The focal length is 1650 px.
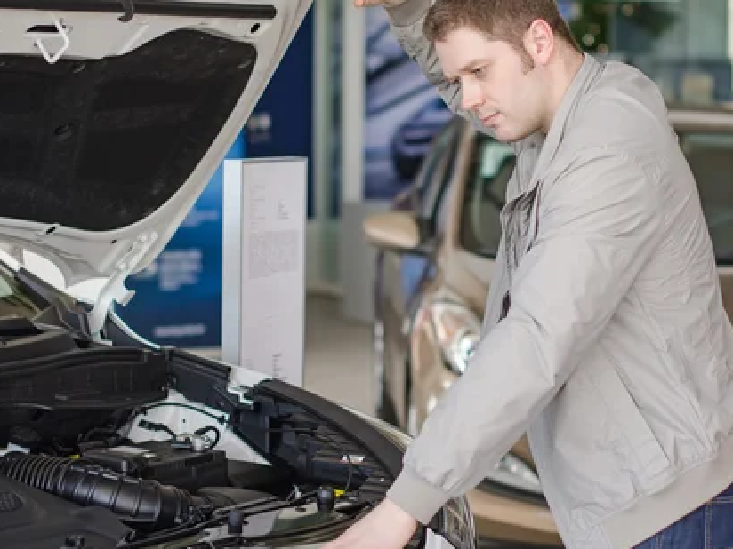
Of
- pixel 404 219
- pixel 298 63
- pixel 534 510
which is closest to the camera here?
pixel 534 510

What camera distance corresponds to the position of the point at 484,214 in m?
5.92

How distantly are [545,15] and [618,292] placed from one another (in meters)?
0.44

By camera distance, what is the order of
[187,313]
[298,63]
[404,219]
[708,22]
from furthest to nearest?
[708,22] → [298,63] → [187,313] → [404,219]

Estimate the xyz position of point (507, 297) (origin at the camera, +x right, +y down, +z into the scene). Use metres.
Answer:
(0.22, 0.04, 2.60)

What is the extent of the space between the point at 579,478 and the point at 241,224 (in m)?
2.11

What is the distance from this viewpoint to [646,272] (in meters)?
2.47

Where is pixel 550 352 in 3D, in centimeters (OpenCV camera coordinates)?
(26, 11, 233)

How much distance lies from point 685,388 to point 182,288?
25.4 ft

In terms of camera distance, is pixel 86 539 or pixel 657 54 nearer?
pixel 86 539

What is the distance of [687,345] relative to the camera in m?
2.49

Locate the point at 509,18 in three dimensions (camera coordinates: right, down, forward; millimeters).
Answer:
(214, -384, 2464)

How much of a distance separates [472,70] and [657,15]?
12329mm

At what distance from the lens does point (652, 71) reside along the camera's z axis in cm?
1465

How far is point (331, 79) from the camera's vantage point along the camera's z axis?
13333mm

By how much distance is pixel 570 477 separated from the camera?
99.9 inches

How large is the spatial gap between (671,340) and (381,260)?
4.17 meters

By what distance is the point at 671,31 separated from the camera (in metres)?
14.6

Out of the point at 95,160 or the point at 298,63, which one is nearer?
the point at 95,160

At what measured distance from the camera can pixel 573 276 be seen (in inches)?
92.6

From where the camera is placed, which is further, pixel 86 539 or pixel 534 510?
pixel 534 510

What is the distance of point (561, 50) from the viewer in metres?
2.53

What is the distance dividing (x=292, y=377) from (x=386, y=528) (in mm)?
2338
